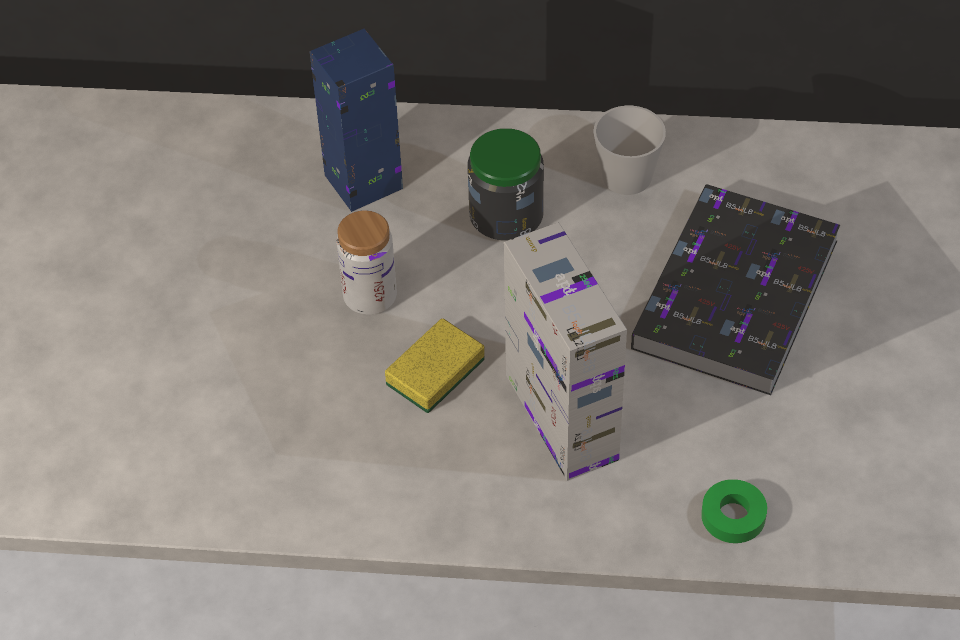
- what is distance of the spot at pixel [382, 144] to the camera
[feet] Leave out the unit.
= 7.8
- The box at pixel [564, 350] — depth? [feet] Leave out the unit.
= 6.6
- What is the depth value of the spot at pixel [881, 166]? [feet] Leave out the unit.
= 8.1
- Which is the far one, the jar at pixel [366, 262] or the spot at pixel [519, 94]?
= spot at pixel [519, 94]
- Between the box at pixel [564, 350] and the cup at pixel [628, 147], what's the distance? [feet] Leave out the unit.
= 1.7
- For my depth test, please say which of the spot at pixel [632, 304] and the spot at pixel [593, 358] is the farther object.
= spot at pixel [632, 304]
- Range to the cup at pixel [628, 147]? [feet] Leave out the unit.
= 8.1
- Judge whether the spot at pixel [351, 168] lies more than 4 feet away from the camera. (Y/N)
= Y
